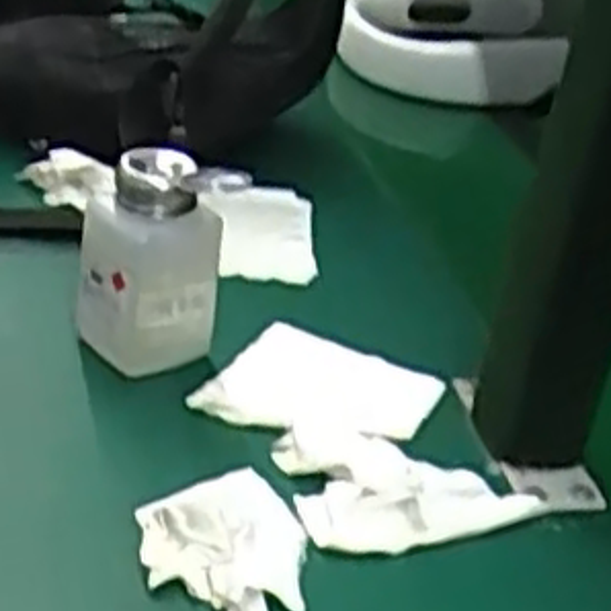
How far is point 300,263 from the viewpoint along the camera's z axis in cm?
78.0

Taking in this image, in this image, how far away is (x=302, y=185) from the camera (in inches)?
34.18

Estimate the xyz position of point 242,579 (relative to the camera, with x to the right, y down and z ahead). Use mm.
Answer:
(-25, 108, 519)

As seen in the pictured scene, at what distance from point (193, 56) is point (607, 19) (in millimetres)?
353

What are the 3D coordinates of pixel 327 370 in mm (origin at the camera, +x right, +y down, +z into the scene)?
(11, 33, 667)

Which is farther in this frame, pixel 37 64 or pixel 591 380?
pixel 37 64

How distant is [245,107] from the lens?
33.65 inches

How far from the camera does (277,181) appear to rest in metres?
0.850

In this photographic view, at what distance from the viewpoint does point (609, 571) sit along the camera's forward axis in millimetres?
586

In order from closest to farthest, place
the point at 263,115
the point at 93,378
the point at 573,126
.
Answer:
the point at 573,126
the point at 93,378
the point at 263,115

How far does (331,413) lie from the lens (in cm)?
63.3

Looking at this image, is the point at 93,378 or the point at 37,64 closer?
the point at 93,378

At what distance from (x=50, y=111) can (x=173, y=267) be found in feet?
0.862

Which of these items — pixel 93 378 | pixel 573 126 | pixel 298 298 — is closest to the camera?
pixel 573 126

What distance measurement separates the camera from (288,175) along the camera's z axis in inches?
34.35

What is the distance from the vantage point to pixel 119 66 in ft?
2.723

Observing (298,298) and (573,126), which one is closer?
(573,126)

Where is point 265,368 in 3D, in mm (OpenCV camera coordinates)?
(-20, 32, 663)

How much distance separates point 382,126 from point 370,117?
12 mm

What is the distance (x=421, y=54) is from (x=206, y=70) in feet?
0.850

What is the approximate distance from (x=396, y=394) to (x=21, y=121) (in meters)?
0.344

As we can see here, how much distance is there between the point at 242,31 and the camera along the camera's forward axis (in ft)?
2.761

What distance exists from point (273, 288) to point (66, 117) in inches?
7.97
